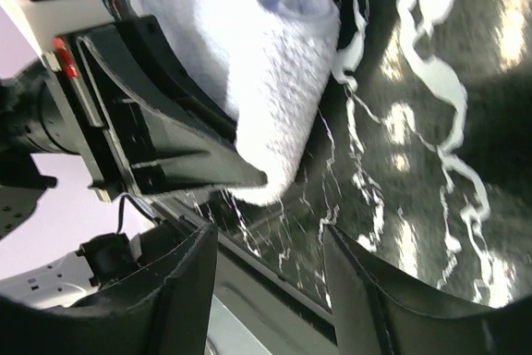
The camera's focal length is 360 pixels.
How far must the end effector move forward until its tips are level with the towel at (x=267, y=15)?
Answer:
Roughly 66 millimeters
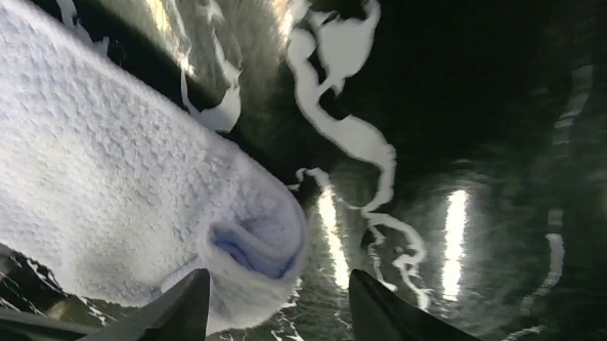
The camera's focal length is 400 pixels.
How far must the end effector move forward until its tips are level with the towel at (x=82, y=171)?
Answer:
Roughly 26 millimeters
